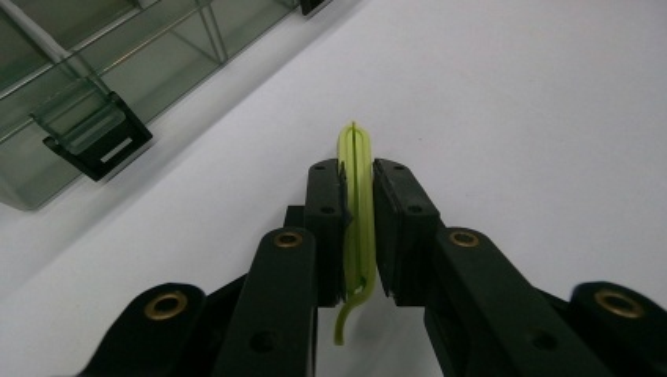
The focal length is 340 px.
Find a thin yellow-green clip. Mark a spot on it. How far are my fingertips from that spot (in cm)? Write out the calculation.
Where the fingertips would meet: pixel (364, 208), depth ≈ 11.2 cm
Thin yellow-green clip: pixel (354, 157), depth ≈ 10.0 cm
Ahead = object depth - fingertip depth = 10.0 - 11.2 = -1.2 cm
Right of the fingertips ≈ -0.4 cm
Down from the fingertips ≈ -1.5 cm
Straight-line distance = sqrt(ahead^2 + right^2 + down^2) = sqrt((-1.2)^2 + (-0.4)^2 + (-1.5)^2) = 2.0 cm
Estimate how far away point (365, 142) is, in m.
0.102
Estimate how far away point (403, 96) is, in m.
0.146
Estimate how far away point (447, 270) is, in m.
0.067
